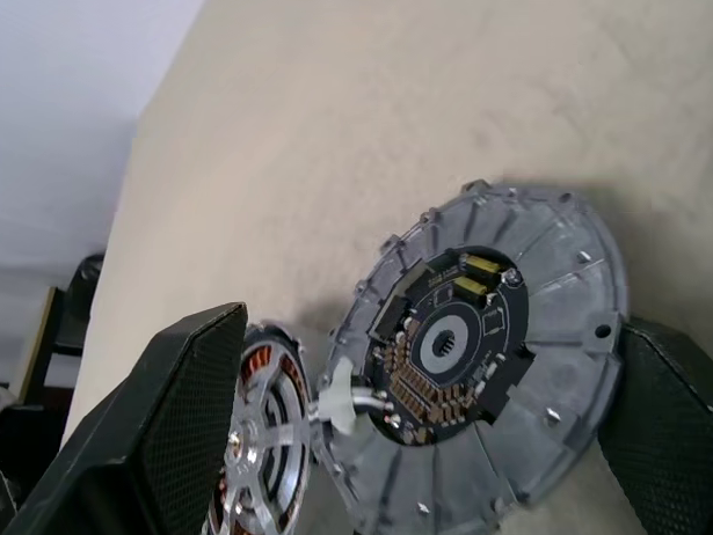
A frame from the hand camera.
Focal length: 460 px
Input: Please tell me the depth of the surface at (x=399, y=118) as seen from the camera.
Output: 19.8 cm
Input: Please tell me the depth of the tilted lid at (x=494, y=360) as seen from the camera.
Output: 10.1 cm
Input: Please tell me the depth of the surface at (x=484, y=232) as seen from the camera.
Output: 11.9 cm
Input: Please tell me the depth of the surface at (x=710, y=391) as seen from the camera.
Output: 6.5 cm
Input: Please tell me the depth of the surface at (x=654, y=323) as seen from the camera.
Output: 8.2 cm
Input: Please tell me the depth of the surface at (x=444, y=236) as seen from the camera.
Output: 12.9 cm
